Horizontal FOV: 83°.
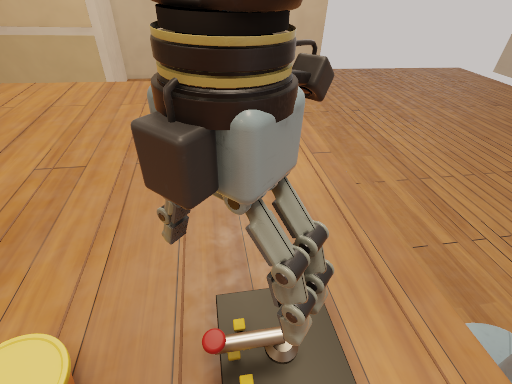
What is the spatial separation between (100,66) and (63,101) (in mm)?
2391

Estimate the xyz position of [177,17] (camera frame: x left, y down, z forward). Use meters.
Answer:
(0.028, -0.063, 0.104)

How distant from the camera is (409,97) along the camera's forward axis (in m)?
3.529

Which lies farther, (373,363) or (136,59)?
(136,59)

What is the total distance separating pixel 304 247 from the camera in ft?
0.553

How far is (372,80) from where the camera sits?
408.6 cm

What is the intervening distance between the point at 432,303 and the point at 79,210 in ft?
2.202

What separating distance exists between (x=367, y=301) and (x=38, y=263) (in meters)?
0.544

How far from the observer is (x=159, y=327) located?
40.4cm

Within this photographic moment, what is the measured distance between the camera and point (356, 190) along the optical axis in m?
0.684

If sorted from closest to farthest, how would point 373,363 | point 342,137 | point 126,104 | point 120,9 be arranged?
point 373,363 < point 126,104 < point 342,137 < point 120,9

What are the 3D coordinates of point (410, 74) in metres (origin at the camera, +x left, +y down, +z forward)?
(-2.378, -1.808, 4.426)

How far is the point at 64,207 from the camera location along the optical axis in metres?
0.601

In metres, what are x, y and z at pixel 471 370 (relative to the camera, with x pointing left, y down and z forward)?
(-0.279, 0.231, 0.372)

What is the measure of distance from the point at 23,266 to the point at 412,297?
0.637m

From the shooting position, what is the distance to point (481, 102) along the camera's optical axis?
3.466 meters

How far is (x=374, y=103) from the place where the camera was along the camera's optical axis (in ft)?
10.869

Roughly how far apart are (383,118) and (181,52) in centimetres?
322.6

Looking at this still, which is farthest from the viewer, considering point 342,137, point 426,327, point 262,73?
point 342,137

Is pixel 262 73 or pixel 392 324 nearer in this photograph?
pixel 262 73

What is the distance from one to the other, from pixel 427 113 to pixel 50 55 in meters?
3.982

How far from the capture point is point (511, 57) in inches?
174.63

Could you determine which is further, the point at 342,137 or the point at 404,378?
the point at 342,137
